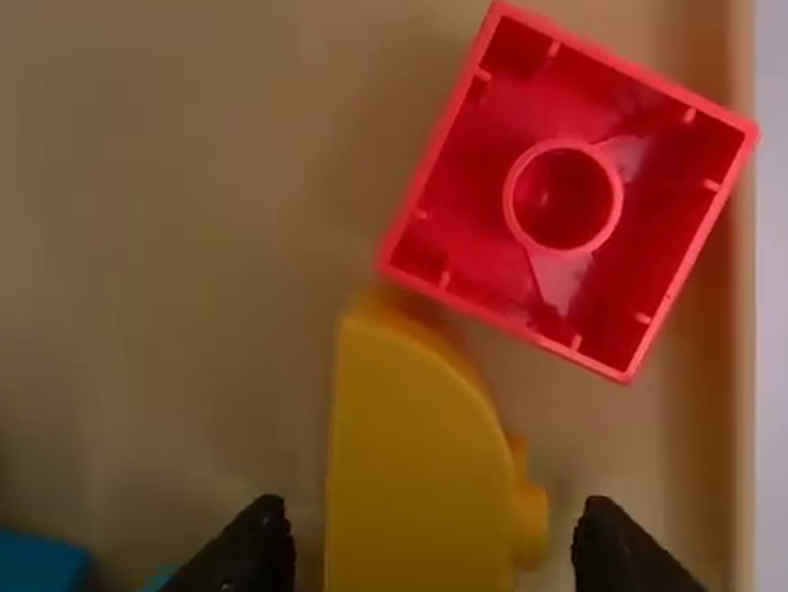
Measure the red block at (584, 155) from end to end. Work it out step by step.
Real size ~ 3.2 cm
Edge pixels: (503, 328), (629, 62)
Size in pixels = sqrt((629 - 503)**2 + (328 - 62)**2) = 294 px
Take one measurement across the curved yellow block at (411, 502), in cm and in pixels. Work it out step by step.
Real size ~ 2.3 cm
Edge pixels: (328, 499), (544, 508)
Size in pixels = sqrt((544 - 328)**2 + (508 - 499)**2) = 216 px
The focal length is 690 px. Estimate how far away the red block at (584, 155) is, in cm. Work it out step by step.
Distance from the camera = focal length * real size / size in pixels = 690 * 3.2 / 294 = 7.5 cm
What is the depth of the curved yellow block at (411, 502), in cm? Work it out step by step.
Distance from the camera = focal length * real size / size in pixels = 690 * 2.3 / 216 = 7.3 cm
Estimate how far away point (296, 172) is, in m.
0.098
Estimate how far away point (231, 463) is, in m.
0.104
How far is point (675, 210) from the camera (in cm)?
8.0
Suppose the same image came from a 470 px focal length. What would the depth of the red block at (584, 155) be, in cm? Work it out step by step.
Distance from the camera = focal length * real size / size in pixels = 470 * 3.2 / 294 = 5.1 cm
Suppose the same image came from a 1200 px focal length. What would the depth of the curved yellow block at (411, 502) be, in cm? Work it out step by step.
Distance from the camera = focal length * real size / size in pixels = 1200 * 2.3 / 216 = 12.8 cm
